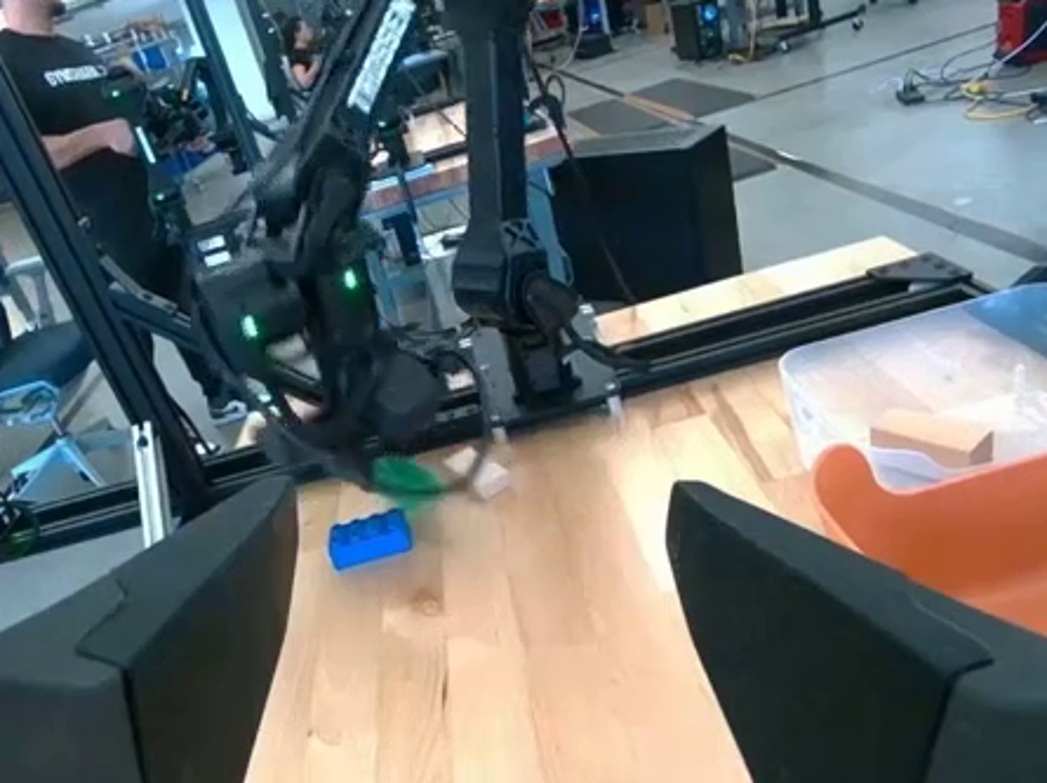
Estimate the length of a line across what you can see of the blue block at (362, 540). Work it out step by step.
Physical size: about 6.9 cm
Endpoints: (327, 550), (411, 527)
Size in pixels = sqrt((411 - 327)^2 + (550 - 527)^2) = 87 px
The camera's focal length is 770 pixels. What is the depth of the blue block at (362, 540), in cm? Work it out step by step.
Distance = focal length * physical size / size in pixels = 770 * 6.9 / 87 = 61.1 cm
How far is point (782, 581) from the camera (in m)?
0.08
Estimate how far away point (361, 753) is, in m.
0.45
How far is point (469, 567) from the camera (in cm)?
56.0
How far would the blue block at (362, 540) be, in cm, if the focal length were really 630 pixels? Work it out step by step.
Distance = focal length * physical size / size in pixels = 630 * 6.9 / 87 = 50.0 cm
